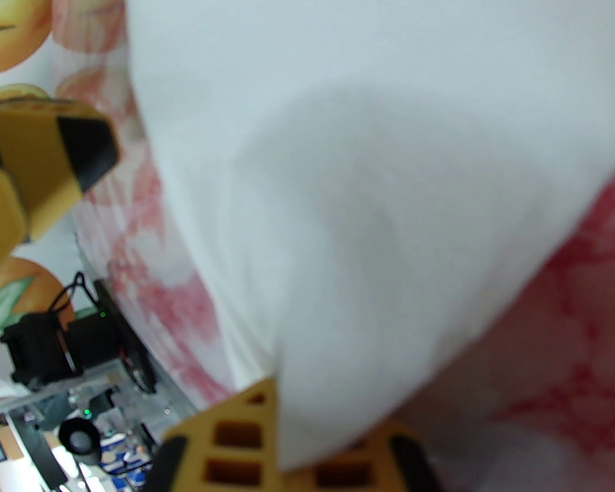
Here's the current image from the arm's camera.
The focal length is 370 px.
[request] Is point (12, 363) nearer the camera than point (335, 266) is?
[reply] nope
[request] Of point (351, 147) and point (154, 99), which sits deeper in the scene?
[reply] point (154, 99)
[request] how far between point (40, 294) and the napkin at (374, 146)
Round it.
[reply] 75 cm
